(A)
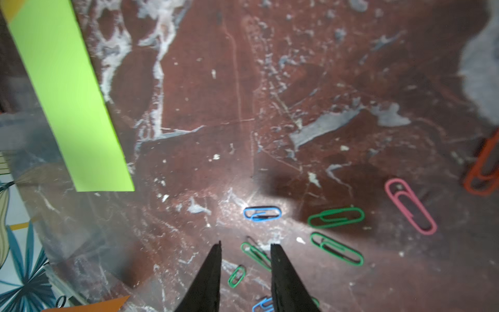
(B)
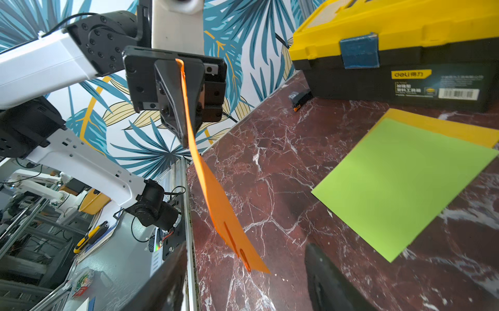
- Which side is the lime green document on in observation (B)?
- right
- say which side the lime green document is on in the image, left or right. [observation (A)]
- left
